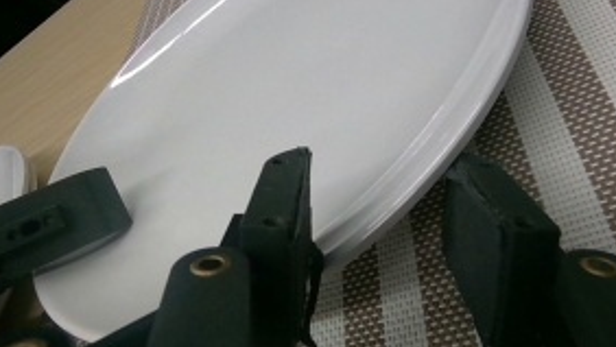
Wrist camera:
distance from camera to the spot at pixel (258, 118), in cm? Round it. 19 cm
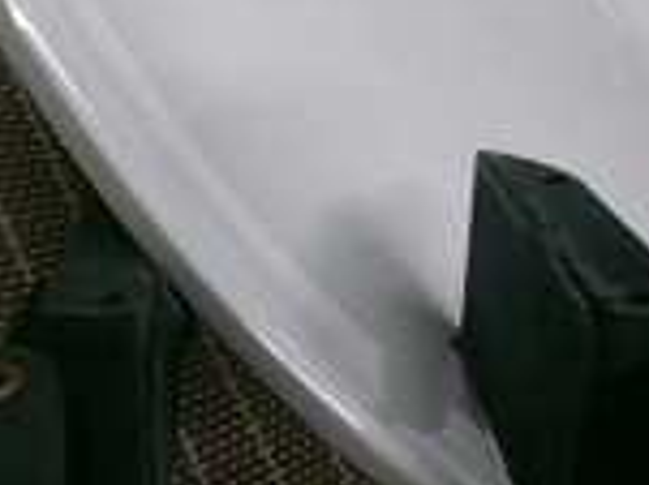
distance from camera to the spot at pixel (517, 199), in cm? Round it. 9 cm
